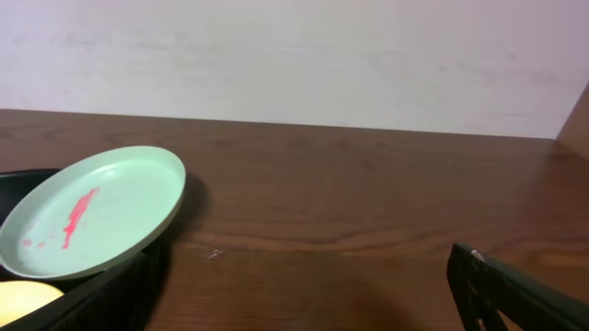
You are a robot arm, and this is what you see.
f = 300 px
### How far forward until the jaws are level with the plate @ column 97, row 211? Roughly is fine.
It's 209 millimeters.

### What is the lateral distance, with direction, from the gripper tips to the plate @ column 97, row 211? Roughly is fine.
It's 222 millimeters to the left.

